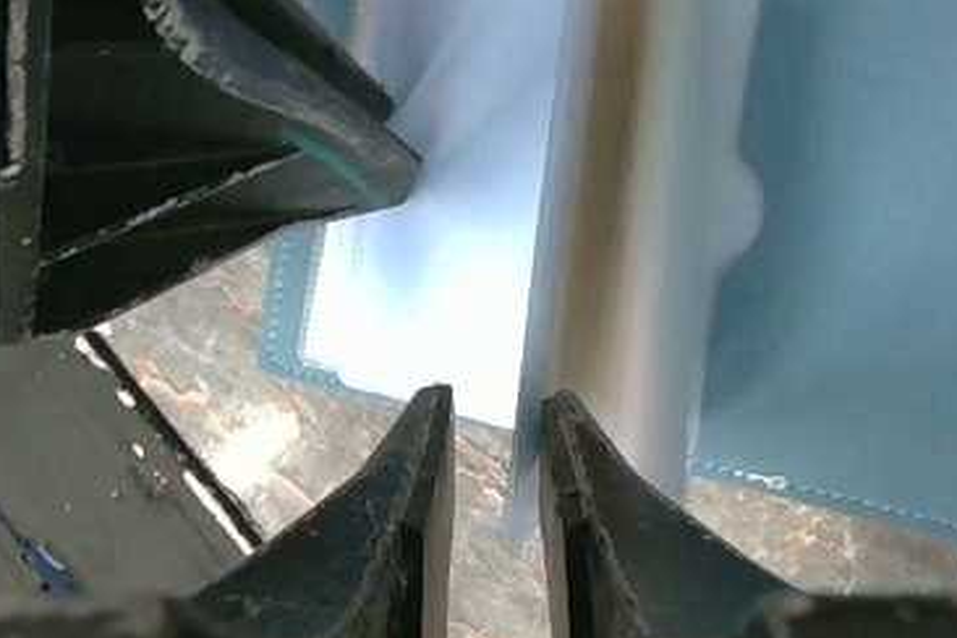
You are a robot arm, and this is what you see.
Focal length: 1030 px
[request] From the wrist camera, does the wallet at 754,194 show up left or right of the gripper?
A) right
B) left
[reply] A) right
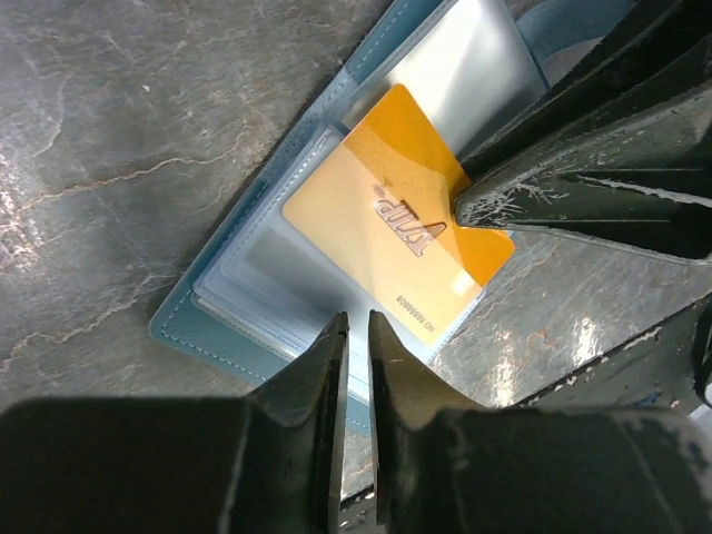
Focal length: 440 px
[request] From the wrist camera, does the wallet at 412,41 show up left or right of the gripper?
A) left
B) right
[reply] B) right
